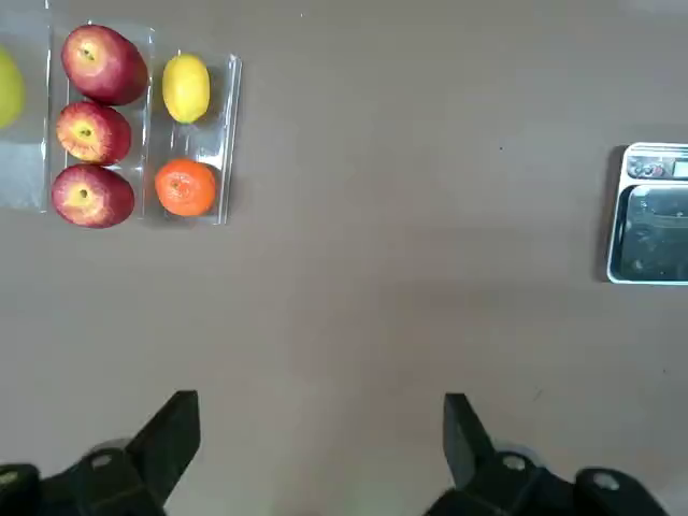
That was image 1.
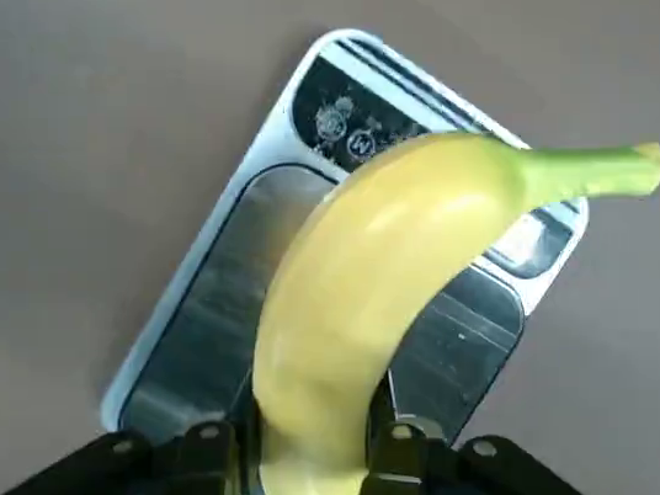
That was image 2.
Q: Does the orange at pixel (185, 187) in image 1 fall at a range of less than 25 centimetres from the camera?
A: Nope
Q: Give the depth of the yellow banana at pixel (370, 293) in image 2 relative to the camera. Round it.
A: Depth: 11 centimetres.
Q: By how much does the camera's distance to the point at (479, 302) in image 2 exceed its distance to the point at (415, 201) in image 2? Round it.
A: 9 centimetres behind.
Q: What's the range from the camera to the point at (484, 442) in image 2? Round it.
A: It's 10 centimetres away.
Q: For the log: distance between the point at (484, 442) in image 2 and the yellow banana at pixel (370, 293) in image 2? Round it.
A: About 4 centimetres apart.
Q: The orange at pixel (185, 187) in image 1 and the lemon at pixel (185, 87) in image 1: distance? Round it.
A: approx 12 centimetres
